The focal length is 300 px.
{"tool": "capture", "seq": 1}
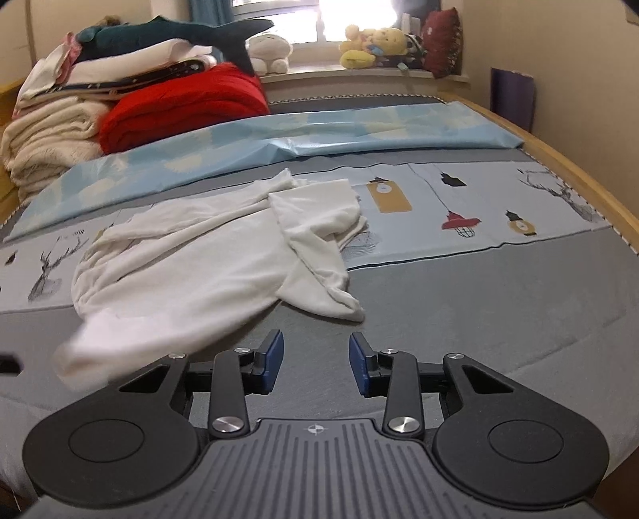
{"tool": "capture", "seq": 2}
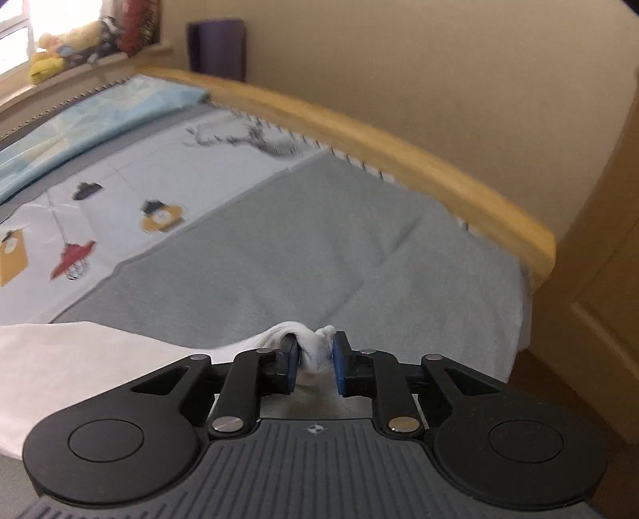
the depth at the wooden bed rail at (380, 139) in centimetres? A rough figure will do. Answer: about 46 centimetres
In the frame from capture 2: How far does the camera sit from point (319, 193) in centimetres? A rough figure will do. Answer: about 39 centimetres
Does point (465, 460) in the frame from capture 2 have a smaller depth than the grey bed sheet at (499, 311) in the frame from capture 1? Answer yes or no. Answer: yes
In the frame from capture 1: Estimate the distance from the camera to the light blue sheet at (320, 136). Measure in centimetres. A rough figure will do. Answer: about 79 centimetres
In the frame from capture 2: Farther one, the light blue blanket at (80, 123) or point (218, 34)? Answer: point (218, 34)
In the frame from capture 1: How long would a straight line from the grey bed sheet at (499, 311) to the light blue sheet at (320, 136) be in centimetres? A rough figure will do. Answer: about 67 centimetres
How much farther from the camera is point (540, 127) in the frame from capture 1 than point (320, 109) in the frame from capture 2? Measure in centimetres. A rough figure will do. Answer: 45 centimetres
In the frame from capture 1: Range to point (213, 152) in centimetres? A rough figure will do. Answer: about 77 centimetres
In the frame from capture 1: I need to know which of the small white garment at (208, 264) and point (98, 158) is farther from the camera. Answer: point (98, 158)
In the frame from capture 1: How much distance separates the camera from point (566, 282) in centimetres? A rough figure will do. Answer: about 35 centimetres
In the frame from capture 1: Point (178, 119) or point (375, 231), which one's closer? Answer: point (375, 231)
